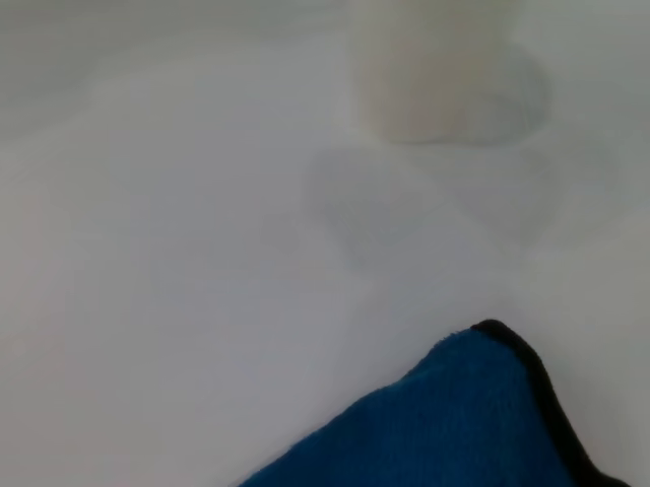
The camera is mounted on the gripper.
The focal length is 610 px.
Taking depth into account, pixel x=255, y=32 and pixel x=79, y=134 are 9.6cm apart.
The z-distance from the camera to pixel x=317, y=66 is 28.8cm.
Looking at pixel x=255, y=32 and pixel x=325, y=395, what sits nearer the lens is pixel x=325, y=395.
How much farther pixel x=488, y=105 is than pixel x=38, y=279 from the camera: 5.0cm.
